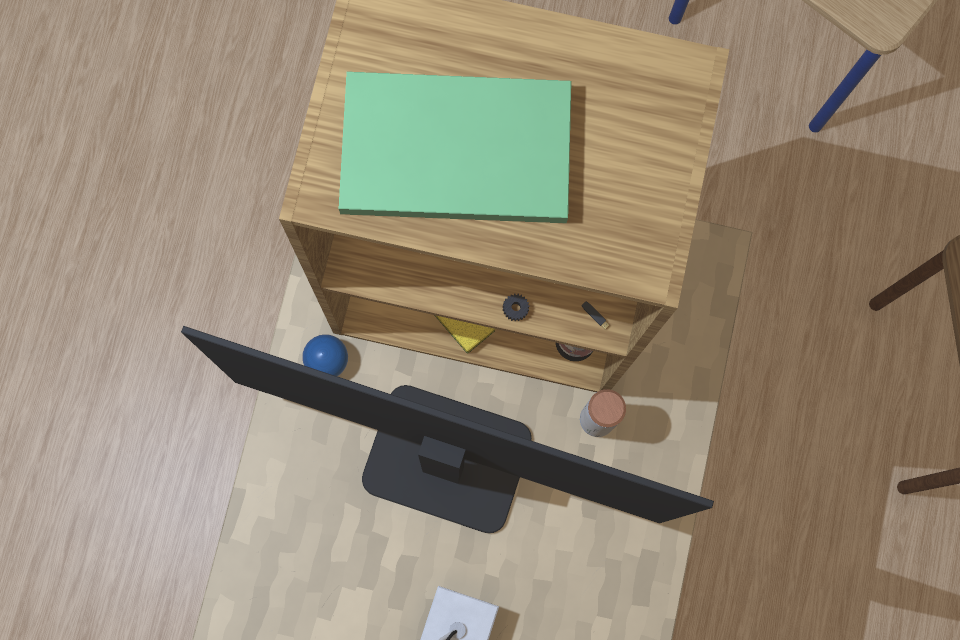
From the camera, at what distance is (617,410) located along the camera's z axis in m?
1.859

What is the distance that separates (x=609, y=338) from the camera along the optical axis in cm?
168.2

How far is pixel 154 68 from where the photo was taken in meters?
2.855

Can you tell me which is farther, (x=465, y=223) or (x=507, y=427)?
(x=507, y=427)

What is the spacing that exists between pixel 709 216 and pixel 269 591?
132.9cm

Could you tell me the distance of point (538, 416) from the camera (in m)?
1.990

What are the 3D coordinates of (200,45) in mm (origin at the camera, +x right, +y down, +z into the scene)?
(-597, -586, 2867)

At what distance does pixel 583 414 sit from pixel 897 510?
1071 mm

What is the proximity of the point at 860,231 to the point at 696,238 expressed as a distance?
2.962 feet

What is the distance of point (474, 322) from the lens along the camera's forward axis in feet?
5.526

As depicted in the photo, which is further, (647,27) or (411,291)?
(647,27)

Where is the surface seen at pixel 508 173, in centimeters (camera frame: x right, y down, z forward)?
(2.9, -14.9, 137.0)

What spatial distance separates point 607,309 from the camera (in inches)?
66.49

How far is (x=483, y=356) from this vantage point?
1993 mm

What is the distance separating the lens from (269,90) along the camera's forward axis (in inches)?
112.24

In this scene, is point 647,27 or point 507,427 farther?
point 647,27

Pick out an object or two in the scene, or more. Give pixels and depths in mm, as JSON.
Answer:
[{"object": "box", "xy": [456, 147], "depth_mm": 1374}, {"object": "can", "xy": [602, 413], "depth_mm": 1858}]

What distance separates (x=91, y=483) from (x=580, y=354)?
4.004 feet
